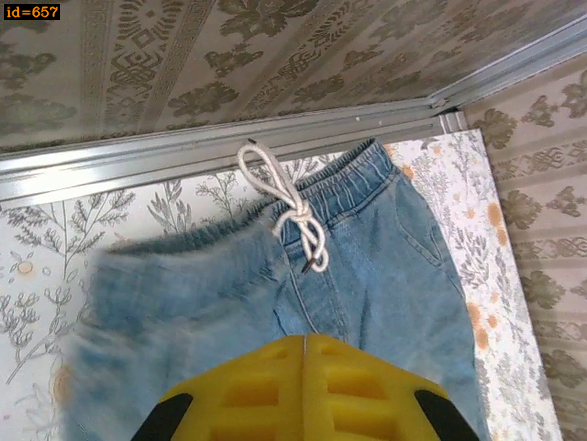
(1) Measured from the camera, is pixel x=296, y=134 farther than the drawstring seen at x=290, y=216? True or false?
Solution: True.
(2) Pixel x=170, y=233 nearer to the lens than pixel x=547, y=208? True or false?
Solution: True.
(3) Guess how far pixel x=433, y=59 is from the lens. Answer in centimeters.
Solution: 42.3
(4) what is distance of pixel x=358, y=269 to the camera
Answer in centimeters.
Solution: 38.9
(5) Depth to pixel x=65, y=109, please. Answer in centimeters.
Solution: 26.7
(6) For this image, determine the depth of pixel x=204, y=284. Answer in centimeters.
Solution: 30.3
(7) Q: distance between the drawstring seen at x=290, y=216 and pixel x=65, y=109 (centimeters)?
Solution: 20.5
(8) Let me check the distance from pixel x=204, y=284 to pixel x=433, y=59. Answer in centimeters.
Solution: 36.5
